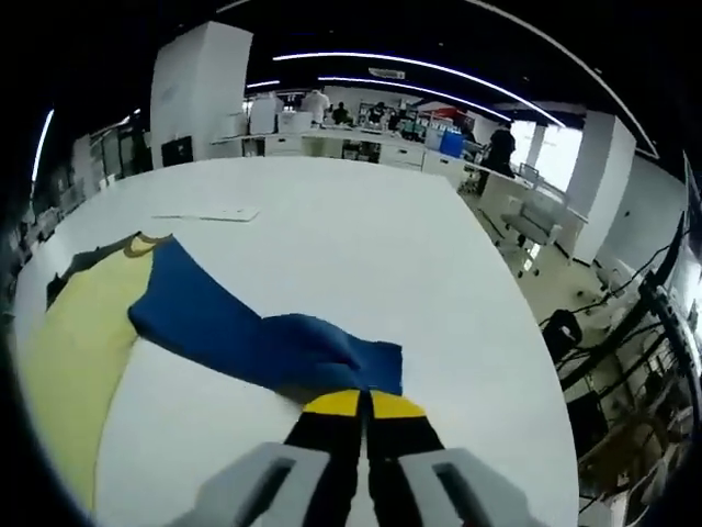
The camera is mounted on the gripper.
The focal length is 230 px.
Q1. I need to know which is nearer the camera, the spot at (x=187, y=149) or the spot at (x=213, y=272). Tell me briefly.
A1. The spot at (x=213, y=272).

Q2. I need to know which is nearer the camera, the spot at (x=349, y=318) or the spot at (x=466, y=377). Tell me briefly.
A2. The spot at (x=466, y=377).

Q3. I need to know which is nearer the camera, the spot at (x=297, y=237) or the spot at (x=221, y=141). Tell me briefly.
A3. The spot at (x=297, y=237).

